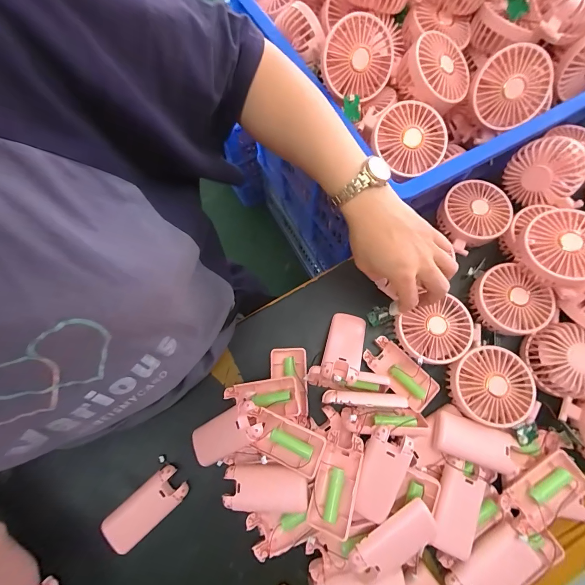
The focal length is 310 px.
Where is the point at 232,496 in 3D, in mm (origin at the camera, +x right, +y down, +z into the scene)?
(-69, 232, 350)

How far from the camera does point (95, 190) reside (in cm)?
20.8

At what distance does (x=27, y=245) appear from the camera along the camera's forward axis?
176 mm

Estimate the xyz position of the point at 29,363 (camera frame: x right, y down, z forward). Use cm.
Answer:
(-19.0, 5.1, 22.2)

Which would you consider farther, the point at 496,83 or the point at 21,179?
the point at 496,83

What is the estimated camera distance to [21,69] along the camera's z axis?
0.489 feet

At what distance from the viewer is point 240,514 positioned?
1.138 ft

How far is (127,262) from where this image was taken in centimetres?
22.7

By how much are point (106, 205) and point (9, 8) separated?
0.106 meters

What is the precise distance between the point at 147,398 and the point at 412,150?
40.9 cm

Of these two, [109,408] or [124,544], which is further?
[124,544]

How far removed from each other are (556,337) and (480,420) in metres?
0.140

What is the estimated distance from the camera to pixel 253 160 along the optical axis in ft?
3.388

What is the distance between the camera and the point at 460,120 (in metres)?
0.449

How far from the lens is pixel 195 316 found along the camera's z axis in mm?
317

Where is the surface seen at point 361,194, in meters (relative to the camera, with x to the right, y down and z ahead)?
(0.066, -0.094, 0.294)

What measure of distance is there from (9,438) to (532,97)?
65.6 cm

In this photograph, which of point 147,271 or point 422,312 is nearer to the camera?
point 147,271

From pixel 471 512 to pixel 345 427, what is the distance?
150 mm

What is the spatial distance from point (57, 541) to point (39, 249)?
1.168 ft

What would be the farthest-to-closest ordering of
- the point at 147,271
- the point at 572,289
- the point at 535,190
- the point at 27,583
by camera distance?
the point at 535,190 > the point at 572,289 > the point at 27,583 > the point at 147,271

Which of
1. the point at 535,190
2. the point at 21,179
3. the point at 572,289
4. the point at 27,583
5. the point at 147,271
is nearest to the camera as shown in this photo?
the point at 21,179

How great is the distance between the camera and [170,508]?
344mm
